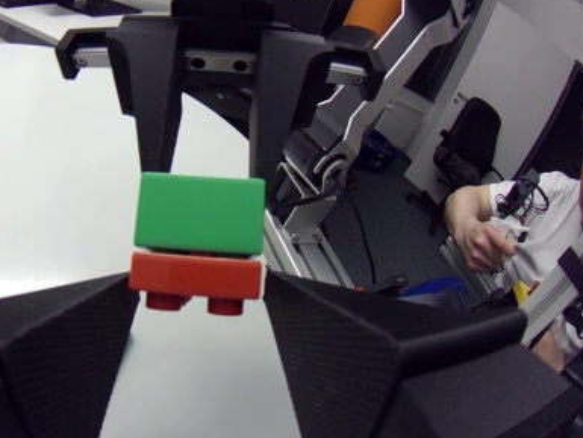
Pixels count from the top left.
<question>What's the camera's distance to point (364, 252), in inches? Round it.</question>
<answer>Approximately 73 in</answer>
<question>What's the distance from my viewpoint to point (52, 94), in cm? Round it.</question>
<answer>Approximately 46 cm</answer>
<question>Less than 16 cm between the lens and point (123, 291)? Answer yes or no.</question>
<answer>Yes</answer>
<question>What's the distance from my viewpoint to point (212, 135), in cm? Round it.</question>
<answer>Approximately 61 cm</answer>
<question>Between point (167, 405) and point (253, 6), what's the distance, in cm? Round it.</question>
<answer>Approximately 29 cm</answer>
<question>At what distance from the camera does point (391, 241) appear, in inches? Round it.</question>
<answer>Approximately 83 in</answer>
